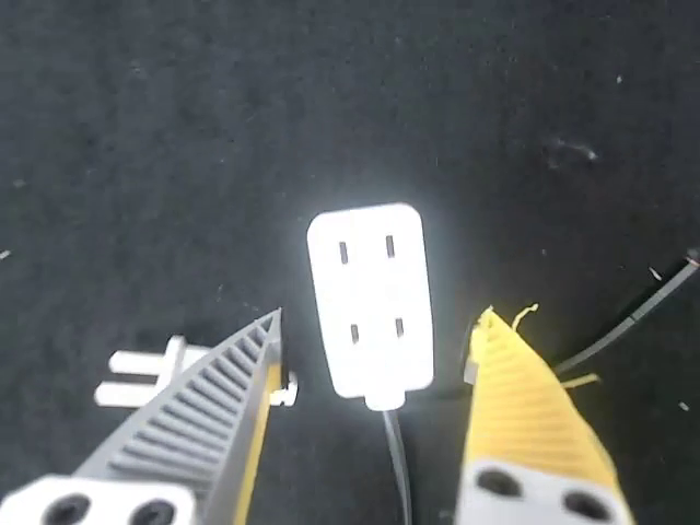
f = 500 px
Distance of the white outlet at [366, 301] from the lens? Roughly 12.8 cm from the viewpoint.
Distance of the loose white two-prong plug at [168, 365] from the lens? Roughly 14.4 cm from the viewpoint.
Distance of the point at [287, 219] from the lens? Roughly 14.3 cm from the viewpoint.
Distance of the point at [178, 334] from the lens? Roughly 14.8 cm from the viewpoint.
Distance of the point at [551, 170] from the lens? Roughly 14.0 cm from the viewpoint.
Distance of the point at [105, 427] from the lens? Roughly 15.2 cm from the viewpoint.
